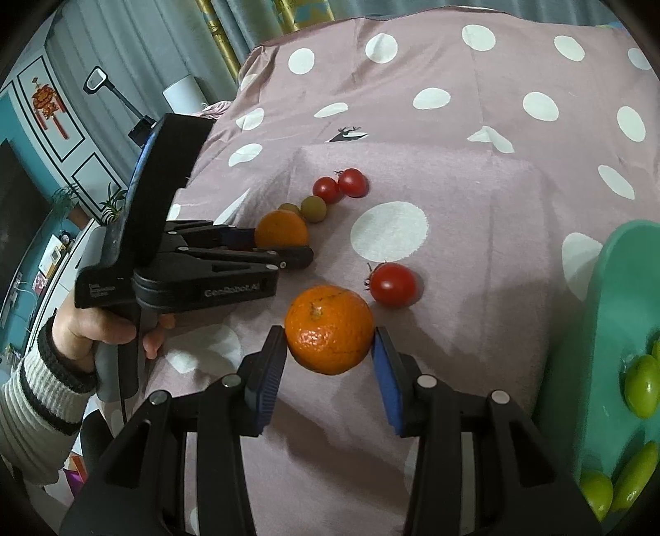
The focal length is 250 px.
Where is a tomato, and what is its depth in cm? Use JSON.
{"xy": [392, 283], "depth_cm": 15.5}
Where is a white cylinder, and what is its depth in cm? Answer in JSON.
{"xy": [184, 95], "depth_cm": 77.7}
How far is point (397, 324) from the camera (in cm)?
15.8
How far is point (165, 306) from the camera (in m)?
0.102
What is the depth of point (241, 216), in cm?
24.9
